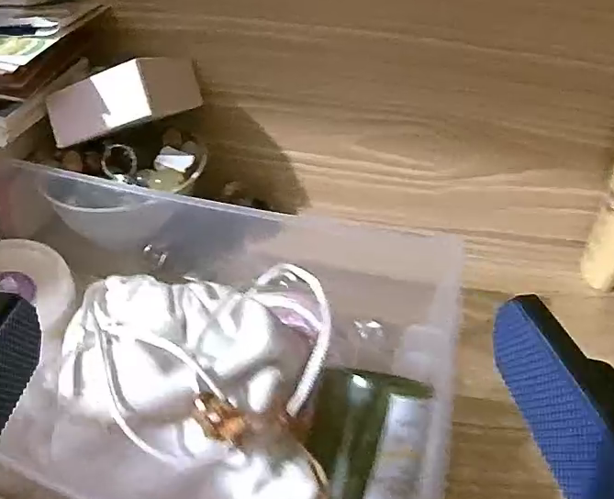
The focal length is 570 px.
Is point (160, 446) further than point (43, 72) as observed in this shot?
No

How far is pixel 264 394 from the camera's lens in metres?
0.181

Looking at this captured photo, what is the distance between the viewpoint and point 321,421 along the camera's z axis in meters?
0.191

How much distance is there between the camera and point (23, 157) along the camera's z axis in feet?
1.002

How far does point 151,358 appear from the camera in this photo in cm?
17.9

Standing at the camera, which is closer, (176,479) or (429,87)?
(176,479)

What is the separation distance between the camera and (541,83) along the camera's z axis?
0.310 m

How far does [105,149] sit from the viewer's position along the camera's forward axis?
0.315 metres

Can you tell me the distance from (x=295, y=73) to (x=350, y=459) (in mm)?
239

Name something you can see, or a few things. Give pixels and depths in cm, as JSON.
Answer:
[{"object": "white cloth bag", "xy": [182, 400], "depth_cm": 17.4}, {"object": "dark green bottle", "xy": [365, 446], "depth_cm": 18.1}]

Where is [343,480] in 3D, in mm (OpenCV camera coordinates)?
(13, 78, 180)

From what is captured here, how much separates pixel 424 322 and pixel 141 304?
5.85 inches

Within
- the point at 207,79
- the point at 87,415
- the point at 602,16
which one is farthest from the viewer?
the point at 207,79

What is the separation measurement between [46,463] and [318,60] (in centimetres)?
26.6

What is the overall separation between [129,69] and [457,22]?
18.7 cm

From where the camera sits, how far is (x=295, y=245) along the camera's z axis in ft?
0.899

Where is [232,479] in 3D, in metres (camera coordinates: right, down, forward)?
(-0.023, 0.076, 0.175)

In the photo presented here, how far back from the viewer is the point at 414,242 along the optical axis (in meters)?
0.256
